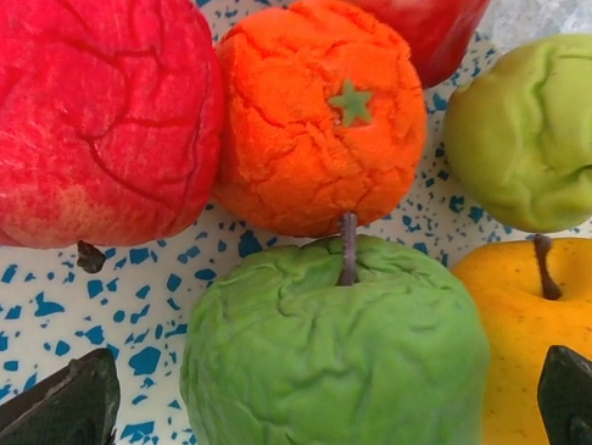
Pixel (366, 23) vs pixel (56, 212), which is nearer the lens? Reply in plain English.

The nearer one is pixel (56, 212).

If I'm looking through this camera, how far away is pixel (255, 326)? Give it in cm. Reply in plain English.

Depth: 9.0 cm.

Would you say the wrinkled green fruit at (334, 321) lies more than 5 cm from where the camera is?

yes

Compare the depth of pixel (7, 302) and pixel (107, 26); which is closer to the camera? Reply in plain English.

Pixel (107, 26), I think.

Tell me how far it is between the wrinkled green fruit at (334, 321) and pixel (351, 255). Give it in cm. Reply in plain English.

Estimated: 2.3 cm.

